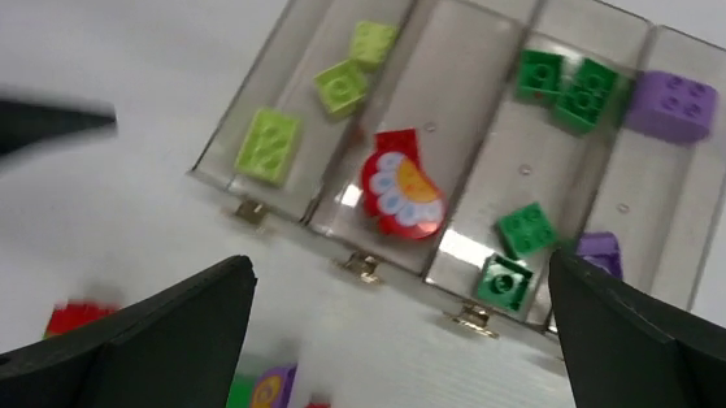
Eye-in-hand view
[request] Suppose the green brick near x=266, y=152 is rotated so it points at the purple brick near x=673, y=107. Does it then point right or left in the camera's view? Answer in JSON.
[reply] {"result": "right"}
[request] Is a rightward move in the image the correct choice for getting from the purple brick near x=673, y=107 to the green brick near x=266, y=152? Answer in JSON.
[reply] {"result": "no"}
